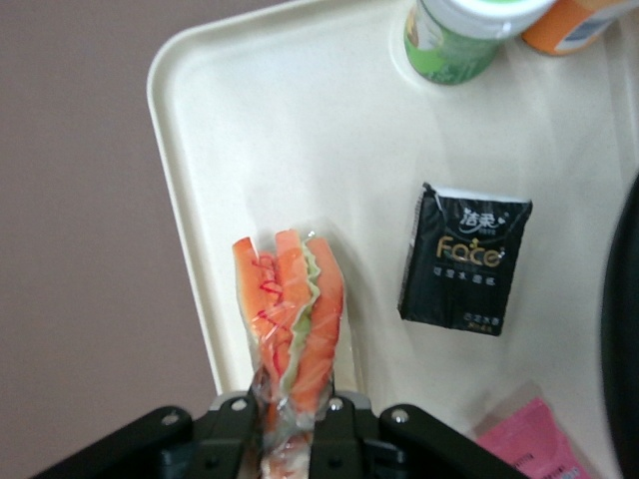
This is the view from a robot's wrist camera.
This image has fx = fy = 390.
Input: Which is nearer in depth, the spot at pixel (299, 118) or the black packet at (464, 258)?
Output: The black packet at (464, 258).
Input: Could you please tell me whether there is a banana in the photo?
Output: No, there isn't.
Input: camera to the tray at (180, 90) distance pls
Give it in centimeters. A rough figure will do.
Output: 22 cm.
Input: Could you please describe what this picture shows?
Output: A black gripper is at a clear-wrapped, sandwich-like item with orange and green layers, near a pale tray holding a black packet, a pink packet and two containers.
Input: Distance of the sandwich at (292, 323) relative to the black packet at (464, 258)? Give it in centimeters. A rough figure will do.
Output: 9 cm.
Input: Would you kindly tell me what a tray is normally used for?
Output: A tray is normally used for holding and carrying items such as food.
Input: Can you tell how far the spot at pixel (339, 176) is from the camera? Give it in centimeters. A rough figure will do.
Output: 22 cm.
